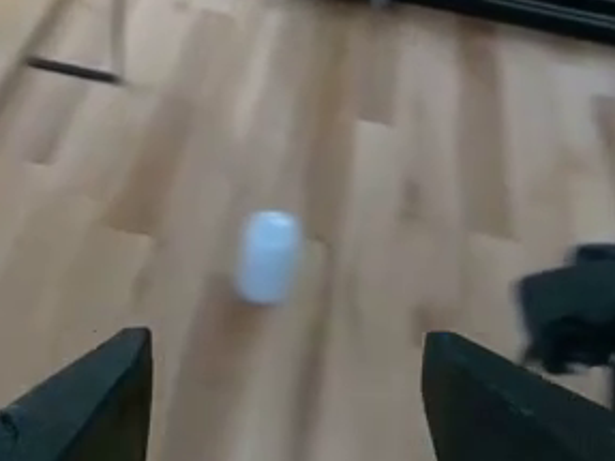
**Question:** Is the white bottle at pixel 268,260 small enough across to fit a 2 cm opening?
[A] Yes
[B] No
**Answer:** B

